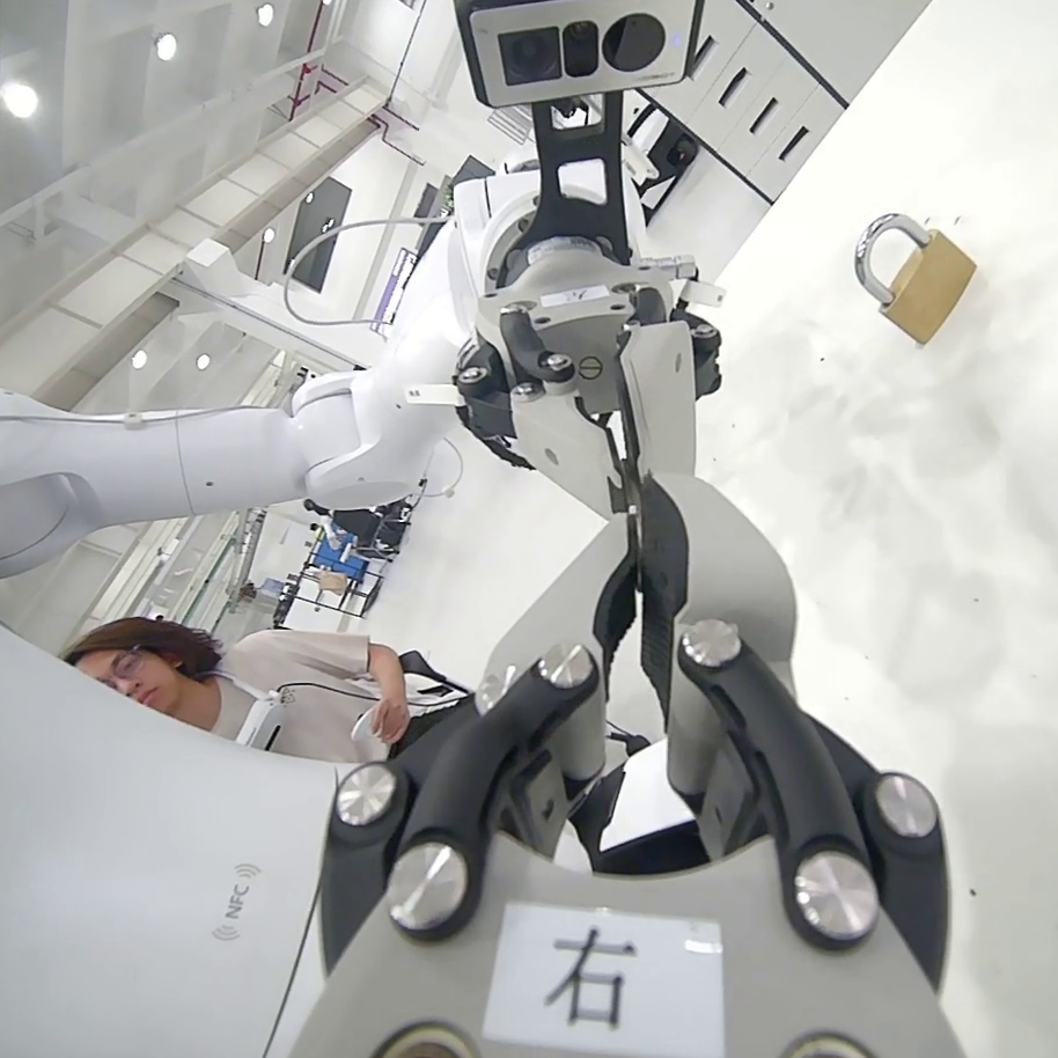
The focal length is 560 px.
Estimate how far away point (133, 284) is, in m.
3.569
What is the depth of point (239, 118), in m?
4.246
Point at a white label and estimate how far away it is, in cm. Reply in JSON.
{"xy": [580, 979], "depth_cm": 5.2}
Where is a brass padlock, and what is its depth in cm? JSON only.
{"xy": [934, 274], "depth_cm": 26.2}
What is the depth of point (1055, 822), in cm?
16.2
